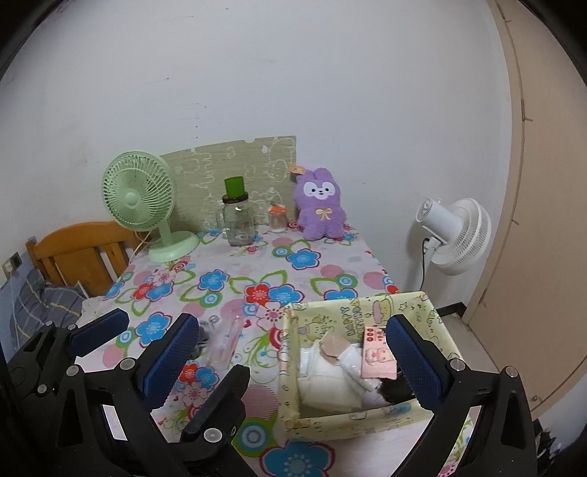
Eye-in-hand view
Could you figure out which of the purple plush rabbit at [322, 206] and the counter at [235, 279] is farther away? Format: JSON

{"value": "purple plush rabbit"}

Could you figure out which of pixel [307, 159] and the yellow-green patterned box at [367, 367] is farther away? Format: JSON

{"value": "pixel [307, 159]"}

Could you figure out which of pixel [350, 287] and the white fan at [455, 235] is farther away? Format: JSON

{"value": "white fan at [455, 235]"}

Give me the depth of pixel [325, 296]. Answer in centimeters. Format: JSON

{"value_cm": 42.5}

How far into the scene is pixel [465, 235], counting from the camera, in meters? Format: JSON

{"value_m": 0.568}

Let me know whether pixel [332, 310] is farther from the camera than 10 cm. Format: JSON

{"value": true}

